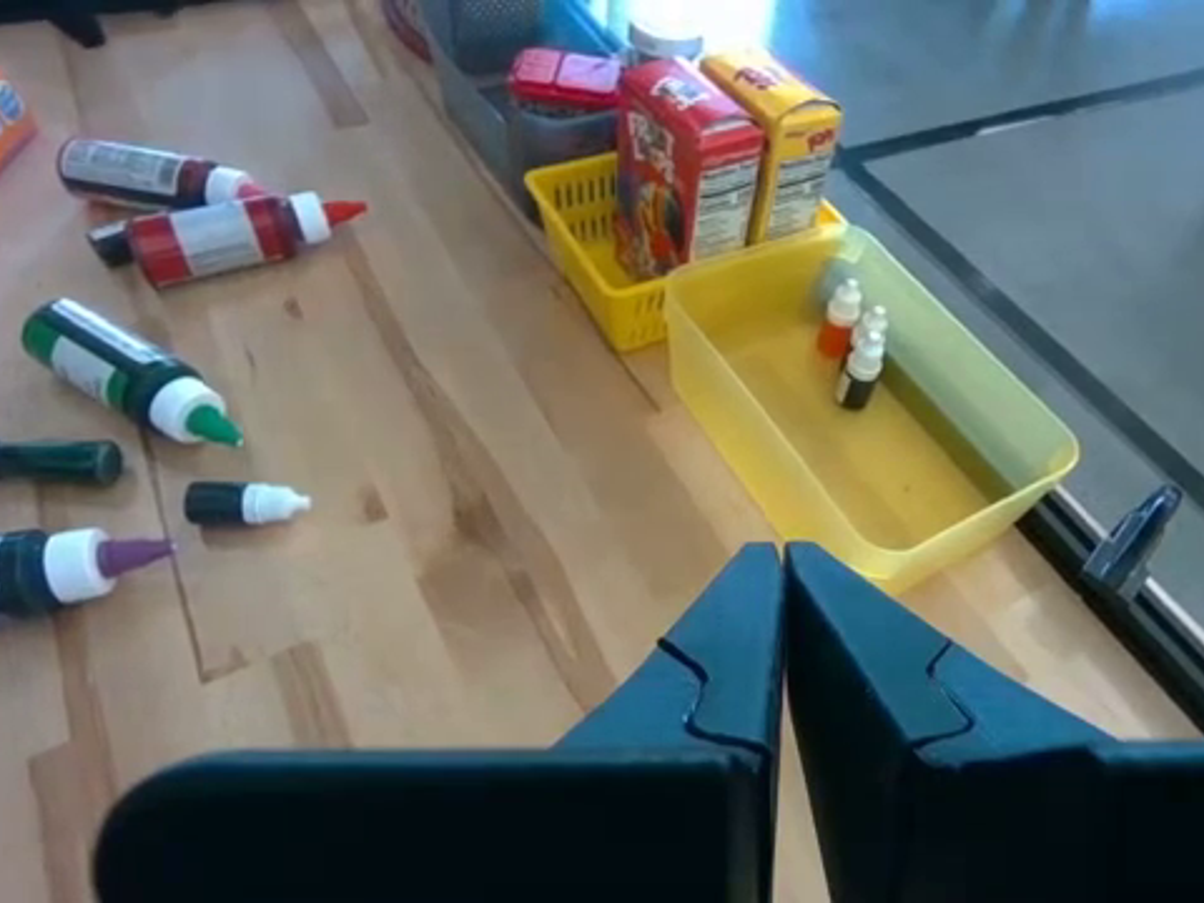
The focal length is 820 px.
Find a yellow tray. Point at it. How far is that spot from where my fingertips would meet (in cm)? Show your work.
Where the fingertips would meet: at (798, 585), depth ≈ 10.9 cm
Yellow tray: at (926, 465), depth ≈ 42.8 cm
Forward = object depth − fingertip depth = 42.8 − 10.9 = 31.9 cm
Right of the fingertips ≈ 9.8 cm
Down from the fingertips ≈ -0.8 cm
Straight-line distance = √(forward² + right² + down²) = √(31.9² + 9.8² + (-0.8)²) = 33.4 cm
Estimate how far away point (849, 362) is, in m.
0.430
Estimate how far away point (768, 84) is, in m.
0.405
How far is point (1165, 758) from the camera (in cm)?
3.6
